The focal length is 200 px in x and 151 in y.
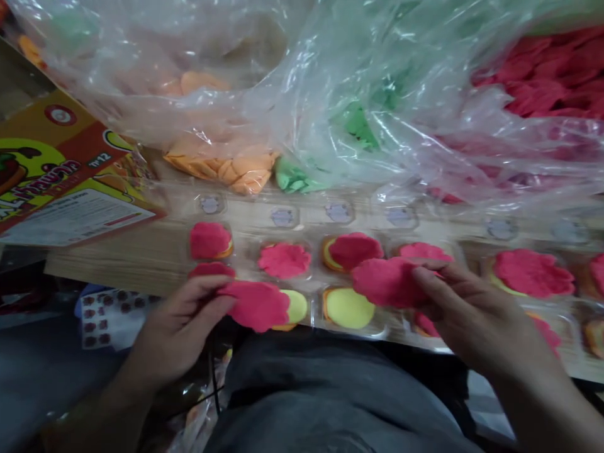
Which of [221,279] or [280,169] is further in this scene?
[280,169]

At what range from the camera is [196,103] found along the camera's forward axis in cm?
23.3

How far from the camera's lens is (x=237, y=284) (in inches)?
5.78

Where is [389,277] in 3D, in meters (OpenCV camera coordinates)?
(0.082, 0.066, 0.217)

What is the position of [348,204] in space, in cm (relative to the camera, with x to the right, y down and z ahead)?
(6.9, -4.6, 33.6)

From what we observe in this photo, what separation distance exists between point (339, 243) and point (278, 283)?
0.354 feet

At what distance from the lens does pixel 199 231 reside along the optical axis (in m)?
0.260

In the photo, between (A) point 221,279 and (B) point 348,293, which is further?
(B) point 348,293

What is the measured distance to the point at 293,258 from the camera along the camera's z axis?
0.266 meters

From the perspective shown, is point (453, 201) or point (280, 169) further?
point (453, 201)

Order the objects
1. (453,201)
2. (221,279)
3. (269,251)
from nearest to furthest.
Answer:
(221,279)
(269,251)
(453,201)

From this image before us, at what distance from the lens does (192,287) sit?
0.141 m

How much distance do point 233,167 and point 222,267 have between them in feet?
0.638

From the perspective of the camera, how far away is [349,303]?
27.1 centimetres

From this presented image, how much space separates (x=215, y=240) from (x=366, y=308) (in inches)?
9.07

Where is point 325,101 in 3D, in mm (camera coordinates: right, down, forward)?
(23, -177, 221)

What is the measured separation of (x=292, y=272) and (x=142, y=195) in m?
0.244

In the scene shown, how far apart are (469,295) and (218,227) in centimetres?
27.2

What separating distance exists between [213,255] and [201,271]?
0.033 m

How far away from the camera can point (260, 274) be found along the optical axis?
0.264 metres

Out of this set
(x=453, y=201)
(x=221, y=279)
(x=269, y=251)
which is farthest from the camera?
(x=453, y=201)

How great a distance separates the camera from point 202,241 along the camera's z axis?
0.853 ft

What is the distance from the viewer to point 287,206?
1.052 ft
